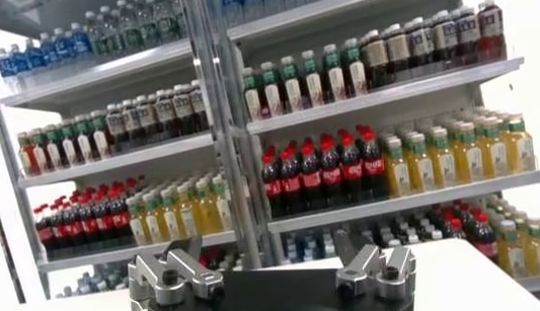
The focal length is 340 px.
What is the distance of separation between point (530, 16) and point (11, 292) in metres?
3.28

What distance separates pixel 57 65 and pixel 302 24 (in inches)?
39.16

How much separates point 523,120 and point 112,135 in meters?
1.43

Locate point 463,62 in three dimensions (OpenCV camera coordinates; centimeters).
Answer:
(62.9, -30.2, 111.6)

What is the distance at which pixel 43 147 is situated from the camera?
4.439ft

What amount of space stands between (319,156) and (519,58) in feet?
2.21

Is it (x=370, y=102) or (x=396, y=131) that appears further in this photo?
(x=396, y=131)

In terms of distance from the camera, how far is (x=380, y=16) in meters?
1.39

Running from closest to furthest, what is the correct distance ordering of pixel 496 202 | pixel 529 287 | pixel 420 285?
pixel 420 285
pixel 529 287
pixel 496 202

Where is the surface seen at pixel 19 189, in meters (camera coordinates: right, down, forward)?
(-1.598, 0.219, 2.076)

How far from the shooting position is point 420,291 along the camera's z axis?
471 millimetres

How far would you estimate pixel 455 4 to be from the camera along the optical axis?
4.577 ft

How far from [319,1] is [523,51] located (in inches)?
35.34

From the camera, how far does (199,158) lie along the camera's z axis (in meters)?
1.54

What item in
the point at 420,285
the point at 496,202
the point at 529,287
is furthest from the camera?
the point at 496,202

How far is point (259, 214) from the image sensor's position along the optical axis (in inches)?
46.39

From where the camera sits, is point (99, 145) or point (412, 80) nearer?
point (412, 80)

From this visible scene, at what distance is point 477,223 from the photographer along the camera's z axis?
3.662 feet

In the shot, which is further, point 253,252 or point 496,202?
point 496,202

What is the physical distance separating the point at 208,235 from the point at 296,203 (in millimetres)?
346

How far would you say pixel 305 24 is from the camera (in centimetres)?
126.6

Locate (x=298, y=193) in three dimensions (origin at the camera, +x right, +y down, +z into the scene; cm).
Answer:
(9.9, 13.7, 119.0)

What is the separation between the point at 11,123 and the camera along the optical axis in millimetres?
2059
